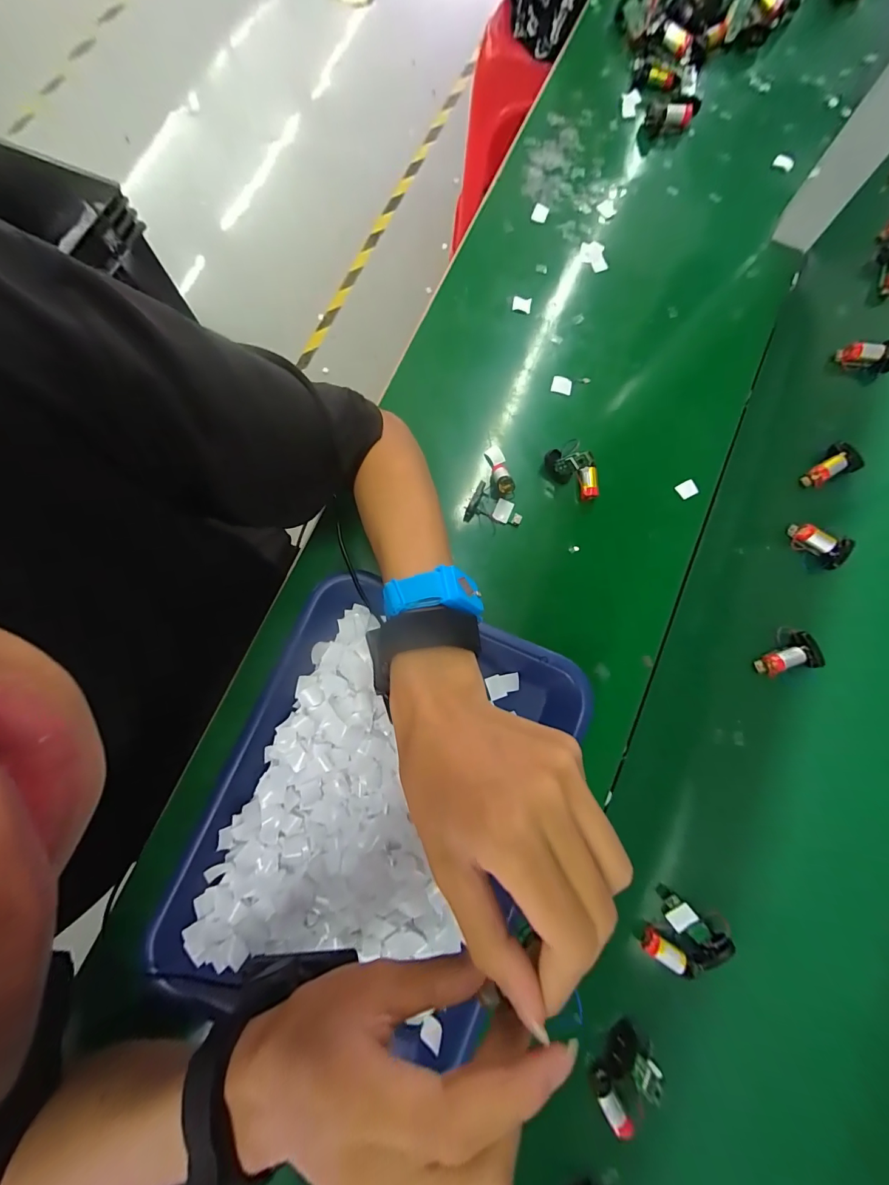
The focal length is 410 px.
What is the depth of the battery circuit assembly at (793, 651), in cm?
37.0
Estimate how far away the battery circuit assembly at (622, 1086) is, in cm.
31.2
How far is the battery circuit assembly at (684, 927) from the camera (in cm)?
32.9
